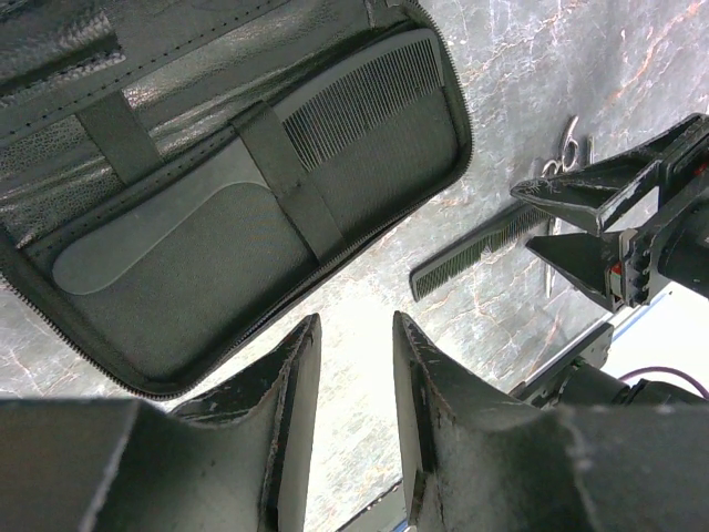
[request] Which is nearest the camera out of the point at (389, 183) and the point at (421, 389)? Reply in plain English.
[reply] Of the point at (389, 183) and the point at (421, 389), the lower depth value goes to the point at (421, 389).
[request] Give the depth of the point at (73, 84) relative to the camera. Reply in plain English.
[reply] The distance from the camera to the point at (73, 84) comes out to 143mm.
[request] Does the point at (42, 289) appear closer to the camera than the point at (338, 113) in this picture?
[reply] yes
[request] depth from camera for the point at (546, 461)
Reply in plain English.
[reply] The depth of the point at (546, 461) is 35mm.
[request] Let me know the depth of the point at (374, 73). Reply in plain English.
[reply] Measured from the camera, the point at (374, 73) is 212mm away.
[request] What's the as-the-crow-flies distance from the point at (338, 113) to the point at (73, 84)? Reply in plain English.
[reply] The actual distance between the point at (338, 113) and the point at (73, 84) is close to 108mm.
